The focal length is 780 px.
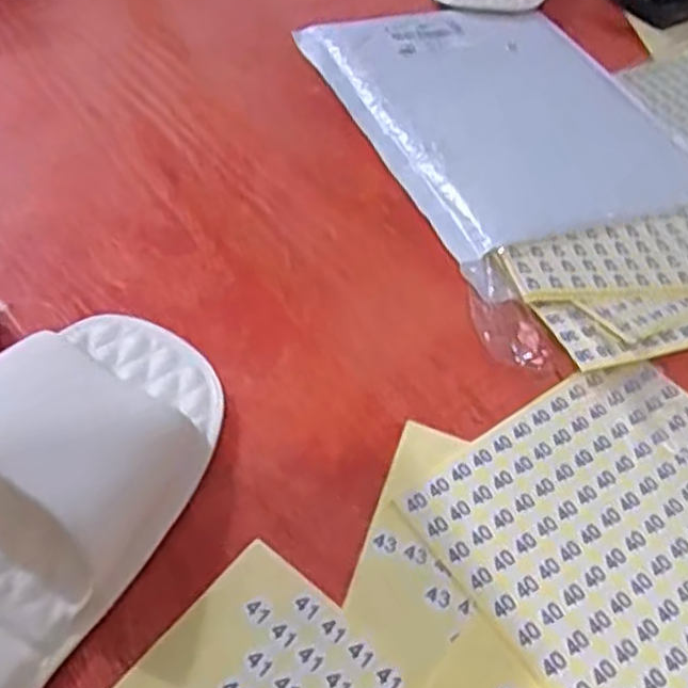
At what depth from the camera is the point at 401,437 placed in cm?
38.0

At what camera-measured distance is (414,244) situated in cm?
46.1

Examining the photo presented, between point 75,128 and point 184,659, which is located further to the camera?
point 75,128

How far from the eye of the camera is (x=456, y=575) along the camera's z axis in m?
0.34

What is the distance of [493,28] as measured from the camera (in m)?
0.62

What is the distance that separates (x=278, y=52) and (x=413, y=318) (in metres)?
0.28

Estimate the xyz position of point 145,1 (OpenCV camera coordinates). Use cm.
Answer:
(-16.2, -27.9, 61.9)

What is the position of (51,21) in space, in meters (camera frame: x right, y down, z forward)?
(-0.224, -0.247, 0.580)

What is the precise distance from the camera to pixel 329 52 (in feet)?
1.89

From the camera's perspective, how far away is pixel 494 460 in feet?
1.24

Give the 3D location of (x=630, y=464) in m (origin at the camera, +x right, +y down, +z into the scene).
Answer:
(0.139, 0.058, 0.383)

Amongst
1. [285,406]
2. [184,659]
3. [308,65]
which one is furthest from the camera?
[308,65]

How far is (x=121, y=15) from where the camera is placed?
23.65 inches

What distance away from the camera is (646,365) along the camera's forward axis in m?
0.42

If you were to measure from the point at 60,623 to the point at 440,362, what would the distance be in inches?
8.49

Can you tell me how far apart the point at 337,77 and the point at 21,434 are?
36.4cm

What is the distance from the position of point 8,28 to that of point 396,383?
41.6 centimetres

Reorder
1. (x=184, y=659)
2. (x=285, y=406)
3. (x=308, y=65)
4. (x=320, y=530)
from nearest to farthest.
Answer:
(x=184, y=659) < (x=320, y=530) < (x=285, y=406) < (x=308, y=65)

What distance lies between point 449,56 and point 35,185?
314mm

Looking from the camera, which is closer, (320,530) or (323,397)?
(320,530)

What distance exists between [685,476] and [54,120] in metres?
0.44

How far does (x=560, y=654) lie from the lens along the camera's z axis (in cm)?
32.3

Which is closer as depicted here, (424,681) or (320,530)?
(424,681)
